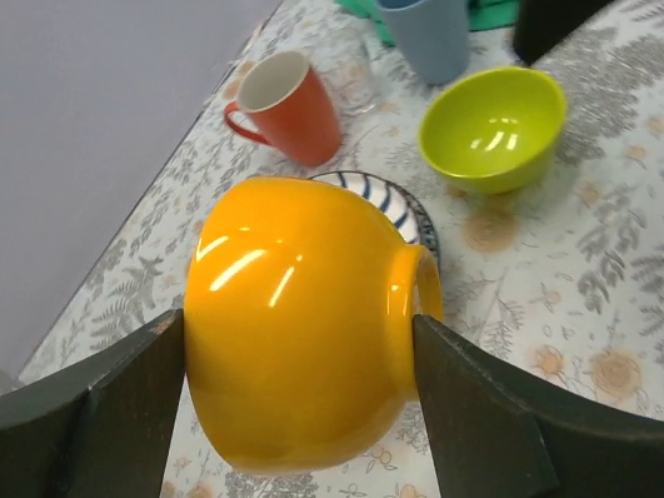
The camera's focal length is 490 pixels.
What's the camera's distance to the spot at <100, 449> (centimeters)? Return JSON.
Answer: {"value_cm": 8.4}
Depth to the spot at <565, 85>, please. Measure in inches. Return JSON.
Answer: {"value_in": 17.6}
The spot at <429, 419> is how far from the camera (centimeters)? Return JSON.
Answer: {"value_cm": 13.2}
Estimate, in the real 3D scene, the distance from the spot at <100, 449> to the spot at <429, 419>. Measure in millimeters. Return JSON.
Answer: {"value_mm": 84}
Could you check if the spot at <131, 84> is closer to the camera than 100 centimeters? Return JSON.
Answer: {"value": true}
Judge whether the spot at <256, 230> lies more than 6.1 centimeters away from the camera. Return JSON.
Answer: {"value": true}
